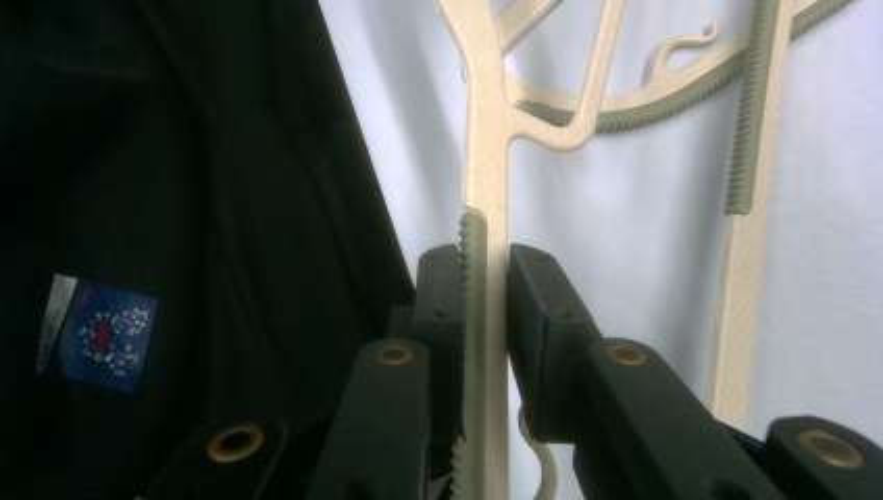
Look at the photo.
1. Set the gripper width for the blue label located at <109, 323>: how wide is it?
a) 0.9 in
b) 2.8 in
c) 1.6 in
c
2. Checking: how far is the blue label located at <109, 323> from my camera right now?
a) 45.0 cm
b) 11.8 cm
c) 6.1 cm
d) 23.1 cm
d
